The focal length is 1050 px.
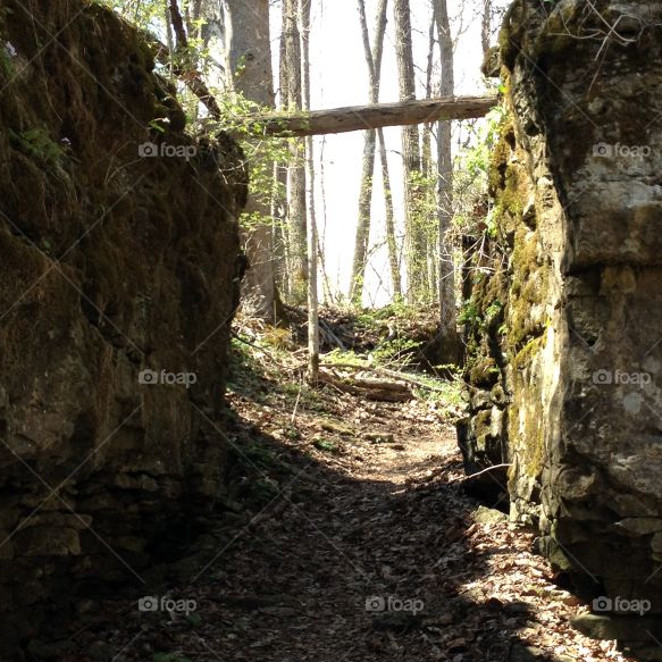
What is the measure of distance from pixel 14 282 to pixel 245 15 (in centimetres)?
1174

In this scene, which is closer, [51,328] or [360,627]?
[51,328]

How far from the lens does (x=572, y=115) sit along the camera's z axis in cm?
626

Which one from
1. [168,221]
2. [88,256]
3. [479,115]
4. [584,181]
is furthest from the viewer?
[479,115]

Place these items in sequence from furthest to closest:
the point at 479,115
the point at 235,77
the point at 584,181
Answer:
1. the point at 235,77
2. the point at 479,115
3. the point at 584,181

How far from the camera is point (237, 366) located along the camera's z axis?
14.0 metres

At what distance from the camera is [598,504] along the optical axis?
20.4ft

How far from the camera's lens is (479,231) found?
426 inches

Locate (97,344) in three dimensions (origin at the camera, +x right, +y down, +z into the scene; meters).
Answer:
(-1.66, 0.10, 7.57)

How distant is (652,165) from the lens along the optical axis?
242 inches

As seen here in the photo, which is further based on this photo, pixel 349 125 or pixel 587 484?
pixel 349 125

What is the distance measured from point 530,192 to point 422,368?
31.7 feet

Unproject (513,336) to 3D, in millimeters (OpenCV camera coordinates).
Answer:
(1551, 49, 8877)

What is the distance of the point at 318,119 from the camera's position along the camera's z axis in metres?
14.1

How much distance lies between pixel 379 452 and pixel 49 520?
638cm

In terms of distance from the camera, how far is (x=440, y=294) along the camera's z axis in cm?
1833

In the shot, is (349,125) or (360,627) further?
(349,125)

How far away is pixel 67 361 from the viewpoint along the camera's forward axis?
7099 mm

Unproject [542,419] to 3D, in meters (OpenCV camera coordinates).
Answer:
(1.59, 0.67, 7.84)

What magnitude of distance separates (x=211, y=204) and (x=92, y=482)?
358 centimetres

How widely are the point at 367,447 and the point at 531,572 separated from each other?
5177 millimetres

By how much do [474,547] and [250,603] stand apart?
2033 millimetres

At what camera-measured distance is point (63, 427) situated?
7.02 m
